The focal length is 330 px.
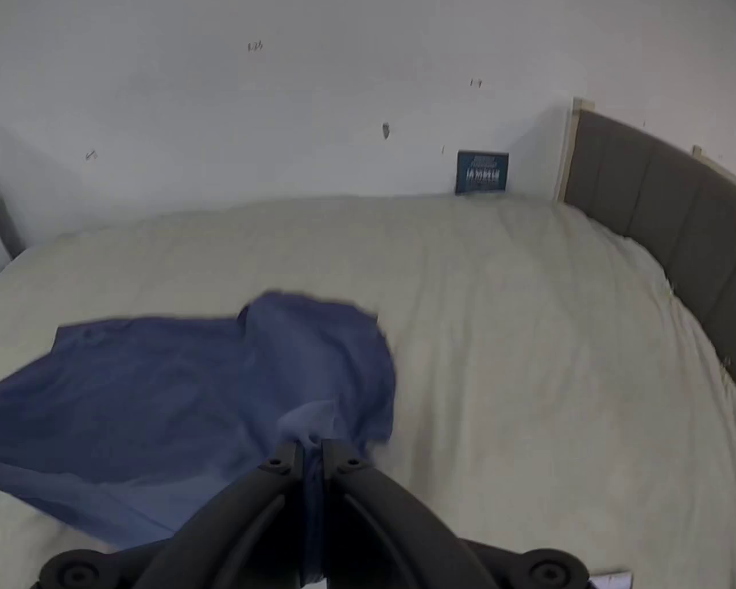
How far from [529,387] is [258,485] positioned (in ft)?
1.306

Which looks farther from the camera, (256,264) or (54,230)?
(54,230)

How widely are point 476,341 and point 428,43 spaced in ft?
2.644

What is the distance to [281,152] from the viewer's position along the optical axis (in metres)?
0.881

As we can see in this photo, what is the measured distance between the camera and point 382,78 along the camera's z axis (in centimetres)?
78.6

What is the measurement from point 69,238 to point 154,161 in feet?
1.401

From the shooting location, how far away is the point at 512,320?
478mm

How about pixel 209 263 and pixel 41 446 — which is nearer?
pixel 41 446

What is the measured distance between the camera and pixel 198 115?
774 millimetres

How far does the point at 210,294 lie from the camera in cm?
53.1

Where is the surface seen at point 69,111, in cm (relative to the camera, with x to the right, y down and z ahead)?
(-95.4, -64.9, 65.1)

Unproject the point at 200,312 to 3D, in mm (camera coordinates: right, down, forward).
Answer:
(-278, 28, 495)

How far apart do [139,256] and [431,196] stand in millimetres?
809

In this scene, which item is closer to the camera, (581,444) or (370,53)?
(581,444)

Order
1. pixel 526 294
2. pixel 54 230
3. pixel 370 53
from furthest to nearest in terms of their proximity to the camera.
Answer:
1. pixel 54 230
2. pixel 370 53
3. pixel 526 294

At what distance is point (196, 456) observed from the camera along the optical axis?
293 mm

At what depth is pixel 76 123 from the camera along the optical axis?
2.244 feet

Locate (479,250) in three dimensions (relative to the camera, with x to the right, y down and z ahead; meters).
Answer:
(0.231, -0.091, 0.648)

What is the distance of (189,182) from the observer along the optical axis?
0.887 metres

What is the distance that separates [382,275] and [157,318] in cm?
39.5

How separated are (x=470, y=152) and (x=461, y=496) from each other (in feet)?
3.077

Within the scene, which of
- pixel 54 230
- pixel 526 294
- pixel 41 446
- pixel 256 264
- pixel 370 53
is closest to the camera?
pixel 41 446

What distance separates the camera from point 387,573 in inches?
2.10
